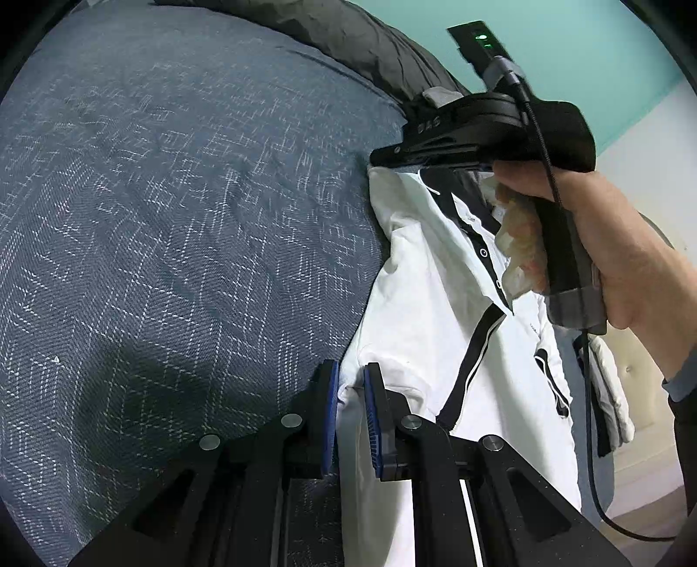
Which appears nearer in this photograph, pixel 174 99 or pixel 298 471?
pixel 298 471

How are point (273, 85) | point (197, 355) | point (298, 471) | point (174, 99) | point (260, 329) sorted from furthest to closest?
point (273, 85)
point (174, 99)
point (260, 329)
point (197, 355)
point (298, 471)

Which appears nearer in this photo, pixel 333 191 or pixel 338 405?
pixel 338 405

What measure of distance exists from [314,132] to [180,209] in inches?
6.46

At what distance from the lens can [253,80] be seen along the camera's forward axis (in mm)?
204

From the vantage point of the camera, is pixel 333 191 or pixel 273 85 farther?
pixel 273 85

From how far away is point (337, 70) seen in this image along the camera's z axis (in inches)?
16.25

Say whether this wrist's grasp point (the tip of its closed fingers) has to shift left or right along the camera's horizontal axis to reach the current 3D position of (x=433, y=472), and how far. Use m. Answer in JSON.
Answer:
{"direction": "right", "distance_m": 0.020}

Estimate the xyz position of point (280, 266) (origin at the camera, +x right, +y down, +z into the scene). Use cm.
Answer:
(-3.2, -1.5, 12.5)

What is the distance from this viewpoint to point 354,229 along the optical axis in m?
0.175

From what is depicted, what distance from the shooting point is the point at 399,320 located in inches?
5.85

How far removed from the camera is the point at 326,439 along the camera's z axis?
0.232 ft

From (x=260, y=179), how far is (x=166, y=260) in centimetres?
8.0

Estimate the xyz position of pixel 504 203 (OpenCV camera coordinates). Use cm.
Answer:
(9.7, -5.9, 14.1)

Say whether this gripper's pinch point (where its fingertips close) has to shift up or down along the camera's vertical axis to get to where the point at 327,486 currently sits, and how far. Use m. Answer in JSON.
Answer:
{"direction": "down", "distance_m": 0.043}

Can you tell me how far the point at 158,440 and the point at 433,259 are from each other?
0.667ft

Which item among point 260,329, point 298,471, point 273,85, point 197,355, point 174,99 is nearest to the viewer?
point 298,471

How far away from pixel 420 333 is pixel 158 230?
14.3 cm

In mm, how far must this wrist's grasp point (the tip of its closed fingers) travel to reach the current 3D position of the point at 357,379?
13

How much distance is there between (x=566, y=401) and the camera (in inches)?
12.61

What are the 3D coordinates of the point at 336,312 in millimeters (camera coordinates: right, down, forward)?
(-6, 7, 136)

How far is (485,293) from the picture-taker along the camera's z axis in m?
0.249

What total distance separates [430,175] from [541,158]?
0.226m

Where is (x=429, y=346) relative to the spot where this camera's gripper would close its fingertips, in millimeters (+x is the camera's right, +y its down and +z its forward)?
(47, -7, 20)

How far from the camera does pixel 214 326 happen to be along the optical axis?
92 mm

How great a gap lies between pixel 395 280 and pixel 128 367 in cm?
14.5

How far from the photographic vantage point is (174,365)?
7.6 cm
